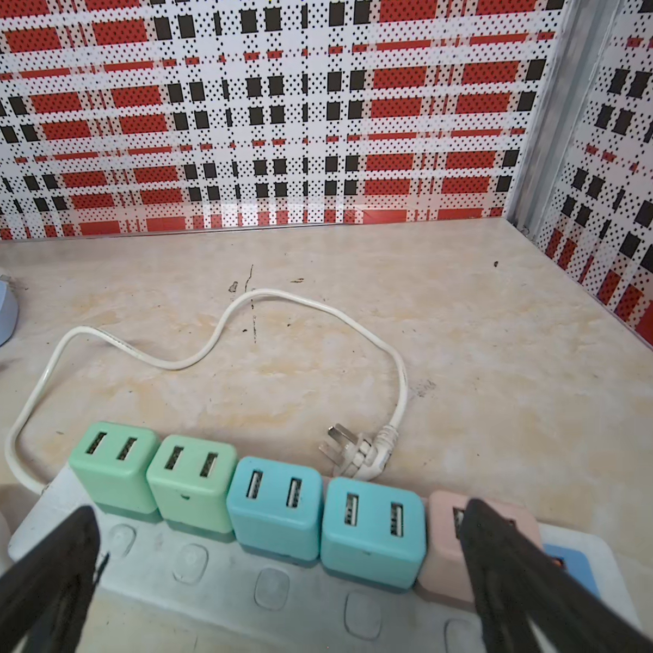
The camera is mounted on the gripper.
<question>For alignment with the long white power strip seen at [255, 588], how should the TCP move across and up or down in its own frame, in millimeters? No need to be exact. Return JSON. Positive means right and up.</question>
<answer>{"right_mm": -8, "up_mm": -96}</answer>
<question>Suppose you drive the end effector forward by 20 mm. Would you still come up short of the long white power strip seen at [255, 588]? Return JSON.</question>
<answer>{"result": true}</answer>
